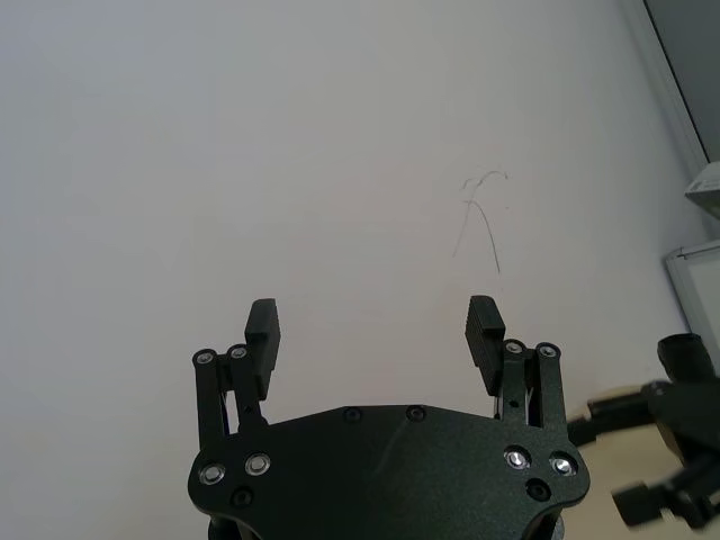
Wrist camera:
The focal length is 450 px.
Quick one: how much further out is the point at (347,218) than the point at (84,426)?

That's about 5.6 in.

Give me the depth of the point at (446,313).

Somewhere near 21.6 in.

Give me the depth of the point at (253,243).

17.1 in or so.

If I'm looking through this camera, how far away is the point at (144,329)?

Somewhere near 14.8 in.

